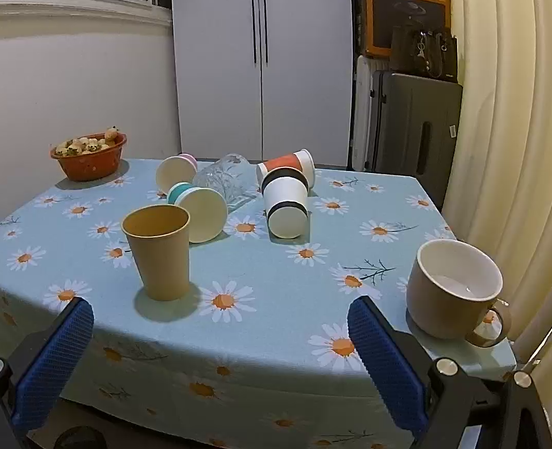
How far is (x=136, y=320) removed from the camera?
28.9 centimetres

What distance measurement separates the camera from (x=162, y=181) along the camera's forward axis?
1.732 feet

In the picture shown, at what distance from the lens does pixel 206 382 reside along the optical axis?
285mm

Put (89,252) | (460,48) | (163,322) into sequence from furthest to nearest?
(460,48) → (89,252) → (163,322)

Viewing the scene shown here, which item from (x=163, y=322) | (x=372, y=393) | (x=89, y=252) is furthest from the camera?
(x=89, y=252)

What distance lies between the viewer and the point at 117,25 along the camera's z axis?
1056 millimetres

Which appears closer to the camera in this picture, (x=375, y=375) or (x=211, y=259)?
(x=375, y=375)

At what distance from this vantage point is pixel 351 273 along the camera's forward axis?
0.379 metres

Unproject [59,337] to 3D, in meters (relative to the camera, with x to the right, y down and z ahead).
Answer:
(-0.064, 0.036, 0.076)

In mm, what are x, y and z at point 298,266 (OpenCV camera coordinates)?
(28, 51, 387)

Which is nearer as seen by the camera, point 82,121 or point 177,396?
point 177,396

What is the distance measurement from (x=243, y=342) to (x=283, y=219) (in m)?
0.188

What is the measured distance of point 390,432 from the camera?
0.291 metres

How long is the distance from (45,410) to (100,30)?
1.370 meters

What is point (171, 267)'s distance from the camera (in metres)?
0.300

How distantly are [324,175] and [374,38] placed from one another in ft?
3.274

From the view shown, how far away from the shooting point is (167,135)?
1735mm

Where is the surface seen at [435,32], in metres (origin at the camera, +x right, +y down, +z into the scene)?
(0.718, -0.783, 1.041)

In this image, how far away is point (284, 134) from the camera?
1.775 m

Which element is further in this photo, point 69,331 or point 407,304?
point 407,304

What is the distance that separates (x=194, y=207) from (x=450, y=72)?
125.8 centimetres

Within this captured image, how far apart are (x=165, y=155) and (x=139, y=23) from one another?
787 millimetres

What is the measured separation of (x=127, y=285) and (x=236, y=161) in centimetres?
27.9
